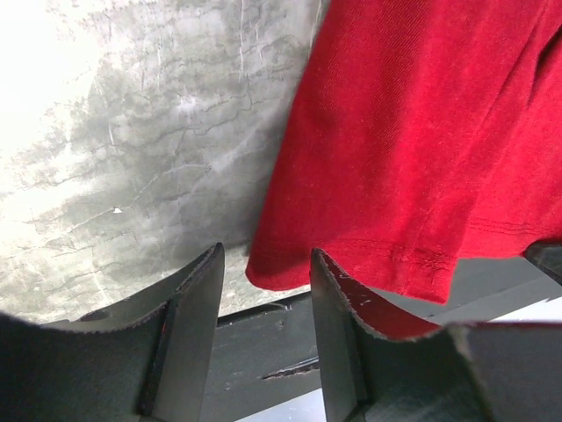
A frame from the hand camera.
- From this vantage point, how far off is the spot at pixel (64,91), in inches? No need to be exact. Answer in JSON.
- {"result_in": 4}
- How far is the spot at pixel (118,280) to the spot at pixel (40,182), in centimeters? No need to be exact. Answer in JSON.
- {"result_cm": 5}
